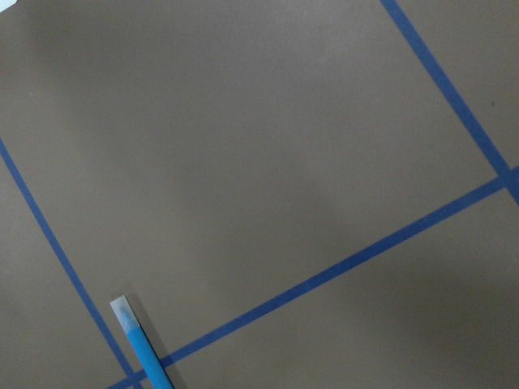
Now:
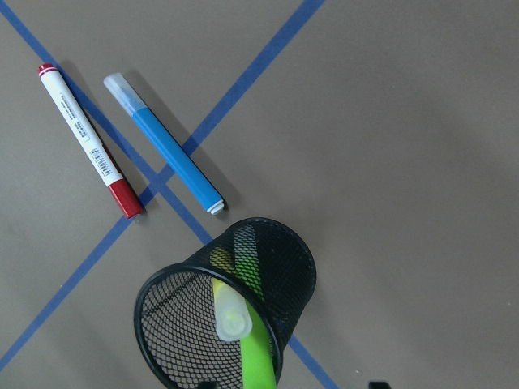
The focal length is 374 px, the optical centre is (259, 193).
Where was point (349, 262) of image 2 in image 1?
out of view
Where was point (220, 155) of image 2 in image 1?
[189, 366]
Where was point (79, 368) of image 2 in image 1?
out of view
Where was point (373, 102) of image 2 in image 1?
[305, 367]
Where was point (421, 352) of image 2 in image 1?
out of view
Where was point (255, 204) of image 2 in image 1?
out of view
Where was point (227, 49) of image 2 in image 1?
[211, 297]
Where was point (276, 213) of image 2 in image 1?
out of view
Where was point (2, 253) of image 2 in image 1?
out of view
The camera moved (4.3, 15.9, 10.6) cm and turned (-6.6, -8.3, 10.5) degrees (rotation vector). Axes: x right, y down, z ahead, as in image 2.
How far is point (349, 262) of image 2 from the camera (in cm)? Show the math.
Match in image 1: out of view, so can't triangulate
Estimated depth ~ 26.1 cm
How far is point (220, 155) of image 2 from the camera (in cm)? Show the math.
Match in image 1: (189, 366)
Lens distortion: small
With the camera's turn undone = (189, 366) rotated by (6.6, 8.3, -10.5) degrees = (273, 319)
Disparity in y = 319 - 155 = 164 px
Pixels from centre = 319 - 193 = 126 px
Depth = (focal length * move down - pixels from centre * move ahead) / disparity = (374 * 15.9 - 126 * 10.6) / 164 = (5946.6 - 1335.6) / 164 = 4611 / 164 = 28.1 cm
